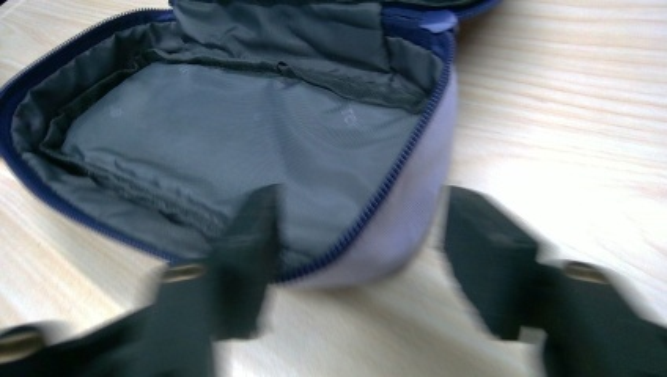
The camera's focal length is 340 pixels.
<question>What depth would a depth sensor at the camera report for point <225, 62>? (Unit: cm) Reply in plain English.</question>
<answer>By my estimate, point <225, 62> is 21 cm from the camera.</answer>
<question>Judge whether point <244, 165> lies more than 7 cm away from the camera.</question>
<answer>yes</answer>
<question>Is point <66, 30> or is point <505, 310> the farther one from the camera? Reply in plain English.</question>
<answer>Ranking point <66, 30> and point <505, 310> by depth, the farther comes out as point <66, 30>.</answer>
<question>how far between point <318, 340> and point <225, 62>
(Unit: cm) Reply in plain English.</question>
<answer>Point <318, 340> and point <225, 62> are 17 cm apart.</answer>
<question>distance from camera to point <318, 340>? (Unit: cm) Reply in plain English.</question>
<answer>From where the picture was taken, point <318, 340> is about 12 cm away.</answer>
